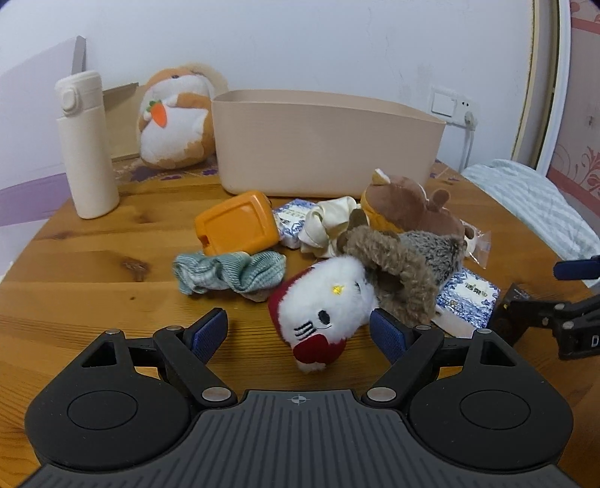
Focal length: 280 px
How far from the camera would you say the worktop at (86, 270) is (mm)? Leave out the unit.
208
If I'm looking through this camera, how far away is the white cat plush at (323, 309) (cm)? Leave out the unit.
14.7
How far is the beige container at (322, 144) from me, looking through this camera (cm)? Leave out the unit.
29.2
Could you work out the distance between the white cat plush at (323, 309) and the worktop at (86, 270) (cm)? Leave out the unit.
22.4
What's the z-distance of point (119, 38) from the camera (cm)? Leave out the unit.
36.1
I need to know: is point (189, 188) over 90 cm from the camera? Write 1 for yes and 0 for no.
0
